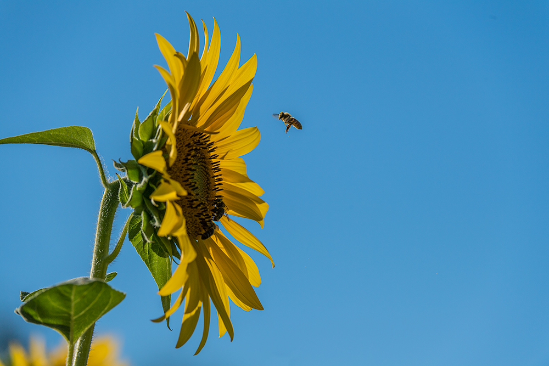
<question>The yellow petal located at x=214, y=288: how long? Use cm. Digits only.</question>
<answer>5.1</answer>
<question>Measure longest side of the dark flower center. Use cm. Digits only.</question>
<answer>5.5</answer>
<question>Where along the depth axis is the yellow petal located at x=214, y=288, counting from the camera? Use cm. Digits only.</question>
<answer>31.0</answer>
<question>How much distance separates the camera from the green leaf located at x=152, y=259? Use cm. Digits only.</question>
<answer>28.8</answer>
